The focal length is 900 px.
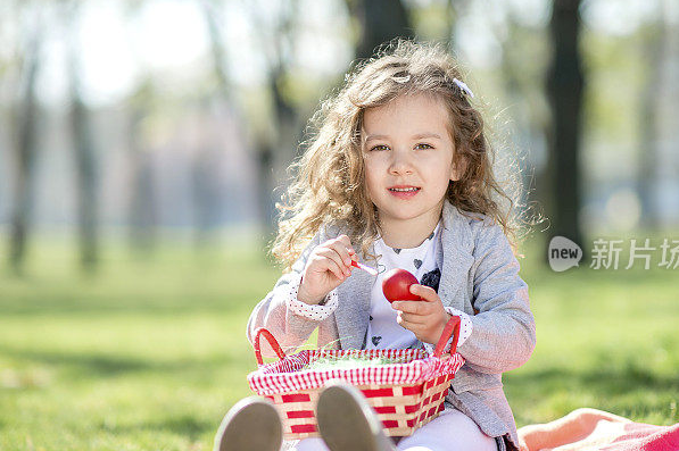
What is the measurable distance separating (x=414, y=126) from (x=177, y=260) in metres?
27.6

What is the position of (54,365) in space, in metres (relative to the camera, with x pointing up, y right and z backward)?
(-1.16, -2.36, -7.42)

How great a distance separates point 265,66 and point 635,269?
1366cm

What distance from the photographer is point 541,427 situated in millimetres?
3623

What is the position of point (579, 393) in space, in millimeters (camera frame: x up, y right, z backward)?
(-903, 1287, -4794)

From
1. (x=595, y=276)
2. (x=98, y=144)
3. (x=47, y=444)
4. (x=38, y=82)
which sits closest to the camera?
(x=47, y=444)

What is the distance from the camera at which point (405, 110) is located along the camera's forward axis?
128 inches

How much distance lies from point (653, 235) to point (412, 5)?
7.96 meters

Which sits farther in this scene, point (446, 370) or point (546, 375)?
point (546, 375)

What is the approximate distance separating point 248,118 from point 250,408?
26.0 metres

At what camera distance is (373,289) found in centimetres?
321

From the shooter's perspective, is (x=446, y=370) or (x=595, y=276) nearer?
(x=446, y=370)

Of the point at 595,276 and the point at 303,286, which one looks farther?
the point at 595,276

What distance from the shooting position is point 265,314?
10.3 ft

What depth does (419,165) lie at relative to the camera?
3.17m

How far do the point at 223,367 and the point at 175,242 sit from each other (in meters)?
45.8

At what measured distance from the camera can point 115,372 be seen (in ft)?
23.6

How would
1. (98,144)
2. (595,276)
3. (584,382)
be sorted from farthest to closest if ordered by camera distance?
(98,144)
(595,276)
(584,382)

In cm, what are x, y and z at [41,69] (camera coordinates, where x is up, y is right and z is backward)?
(406, -778, -2369)

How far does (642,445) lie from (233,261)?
974 inches

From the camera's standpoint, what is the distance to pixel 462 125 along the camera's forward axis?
3.38m

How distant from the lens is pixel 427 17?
23.4m

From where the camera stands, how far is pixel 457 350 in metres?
2.82
